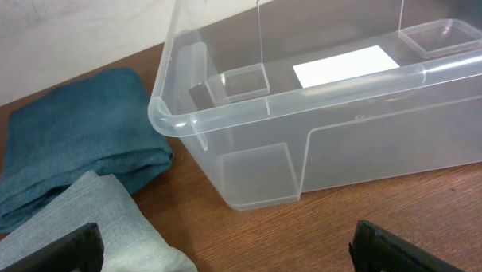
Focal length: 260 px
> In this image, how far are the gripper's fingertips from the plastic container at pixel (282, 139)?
roughly 0.097m
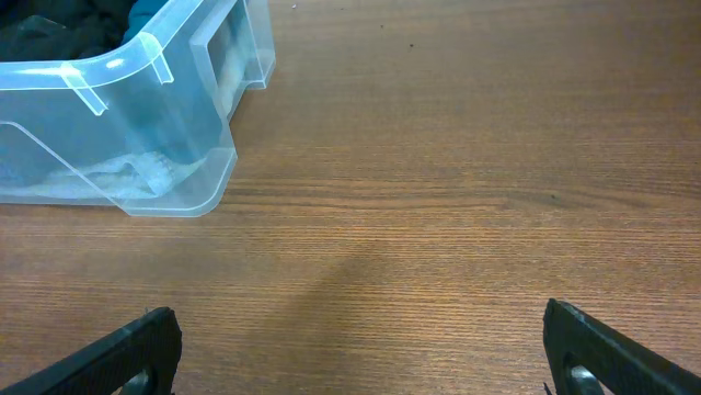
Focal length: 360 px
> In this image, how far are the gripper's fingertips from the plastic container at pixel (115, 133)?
roughly 0.189m
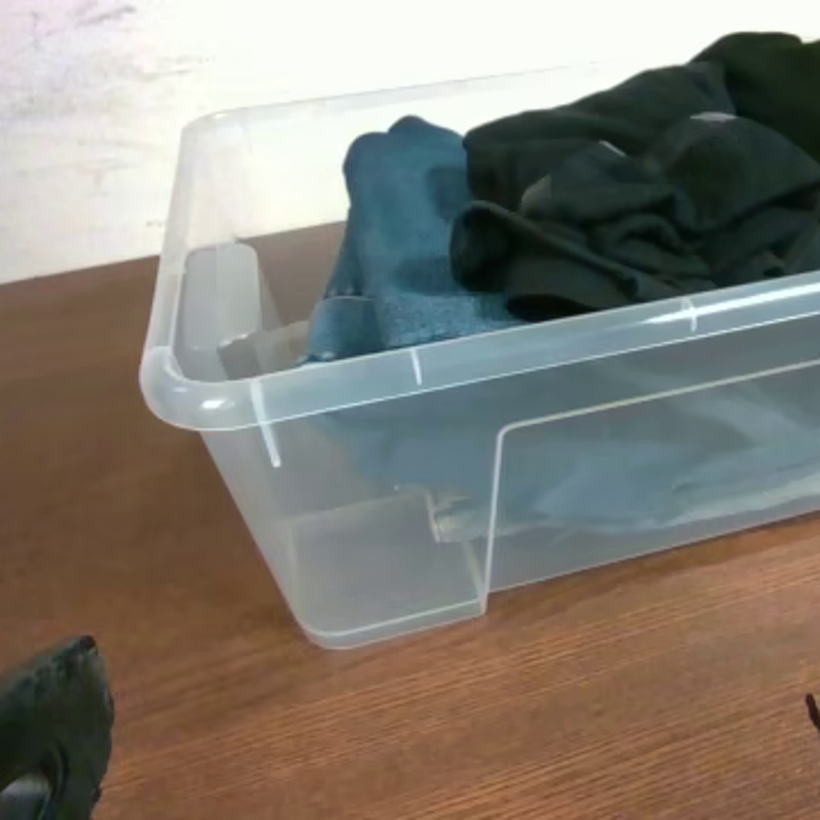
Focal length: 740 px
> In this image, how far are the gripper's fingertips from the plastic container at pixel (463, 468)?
roughly 0.143m
